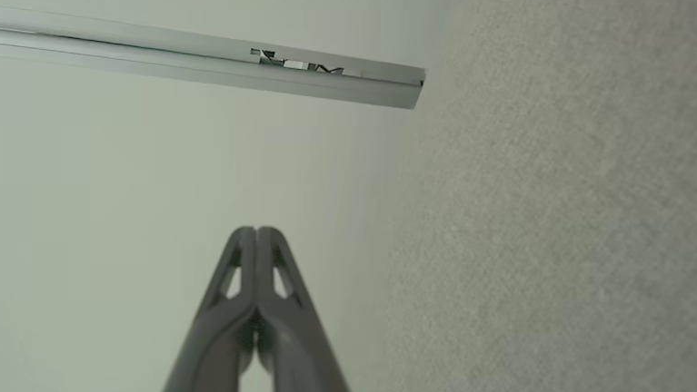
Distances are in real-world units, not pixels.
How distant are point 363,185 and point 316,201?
3.33 inches

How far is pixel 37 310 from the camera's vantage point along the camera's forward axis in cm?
84.3

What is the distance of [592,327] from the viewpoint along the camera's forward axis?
0.19 metres

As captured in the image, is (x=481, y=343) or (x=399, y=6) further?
(x=399, y=6)

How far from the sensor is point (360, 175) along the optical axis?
2.550 ft

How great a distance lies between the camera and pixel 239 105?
2.239 feet

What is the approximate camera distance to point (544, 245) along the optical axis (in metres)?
0.22

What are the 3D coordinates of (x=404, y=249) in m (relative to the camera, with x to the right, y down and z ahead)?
(0.043, 0.043, 0.370)

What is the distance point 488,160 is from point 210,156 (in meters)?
0.54

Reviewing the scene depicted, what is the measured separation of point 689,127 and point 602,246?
50mm

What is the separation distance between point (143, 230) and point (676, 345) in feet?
2.58

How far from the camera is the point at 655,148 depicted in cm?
17.4

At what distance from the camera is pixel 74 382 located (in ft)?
3.22

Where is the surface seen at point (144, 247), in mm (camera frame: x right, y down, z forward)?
(-388, 97, 797)

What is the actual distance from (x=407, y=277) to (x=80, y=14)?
1.890 feet

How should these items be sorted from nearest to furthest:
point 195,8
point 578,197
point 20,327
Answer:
1. point 578,197
2. point 195,8
3. point 20,327

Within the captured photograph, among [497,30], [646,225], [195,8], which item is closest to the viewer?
[646,225]

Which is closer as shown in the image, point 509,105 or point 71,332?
point 509,105

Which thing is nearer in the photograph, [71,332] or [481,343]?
[481,343]

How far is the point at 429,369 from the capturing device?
298 millimetres

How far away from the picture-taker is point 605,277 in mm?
185

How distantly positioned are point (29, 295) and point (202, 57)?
0.64 m

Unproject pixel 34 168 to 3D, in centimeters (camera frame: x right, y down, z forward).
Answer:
(-53.8, -5.1, 68.2)
